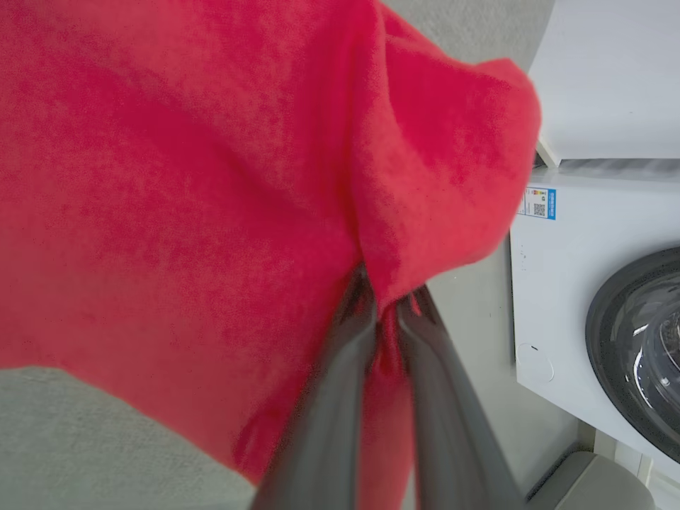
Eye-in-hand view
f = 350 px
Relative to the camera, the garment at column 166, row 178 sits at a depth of 13.2 cm.
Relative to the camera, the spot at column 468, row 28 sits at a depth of 20.9 cm.
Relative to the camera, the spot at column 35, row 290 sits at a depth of 13.4 cm.
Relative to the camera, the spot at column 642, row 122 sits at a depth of 53.2 cm.
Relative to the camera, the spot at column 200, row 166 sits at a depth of 13.1 cm.
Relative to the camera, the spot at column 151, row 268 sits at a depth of 13.5 cm.
